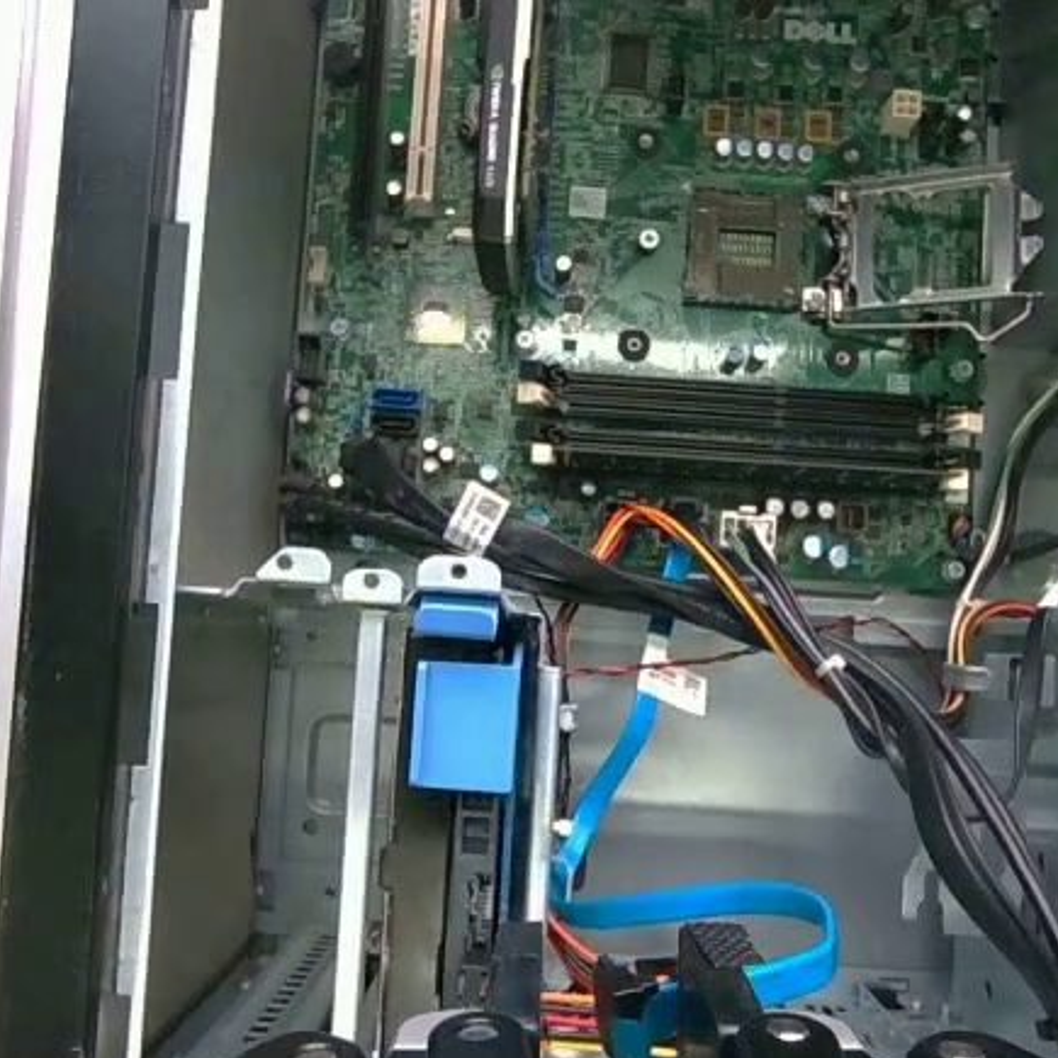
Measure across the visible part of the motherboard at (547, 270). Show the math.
Real size ≈ 23.3 cm
Opposite edges: (304, 254), (976, 299)
Size in the image = sqrt((976 - 304)^2 + (299 - 254)^2) = 674 px
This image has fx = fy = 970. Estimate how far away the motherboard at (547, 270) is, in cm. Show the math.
Distance from the camera = focal length * real size / size in the image = 970 * 23.3 / 674 = 33.5 cm
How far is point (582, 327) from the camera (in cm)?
34.5
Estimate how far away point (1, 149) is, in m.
0.367
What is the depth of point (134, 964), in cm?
18.7
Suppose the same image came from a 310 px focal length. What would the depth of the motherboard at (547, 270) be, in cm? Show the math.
Distance from the camera = focal length * real size / size in the image = 310 * 23.3 / 674 = 10.7 cm
